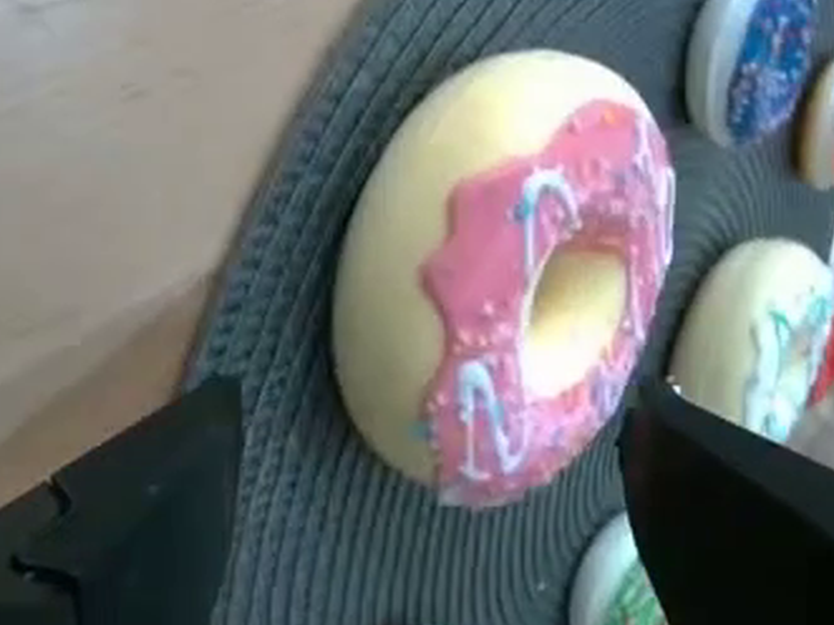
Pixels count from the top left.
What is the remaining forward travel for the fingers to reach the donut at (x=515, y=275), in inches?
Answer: 1.1 inches.
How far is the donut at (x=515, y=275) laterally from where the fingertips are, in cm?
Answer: Right 1.3 centimetres.
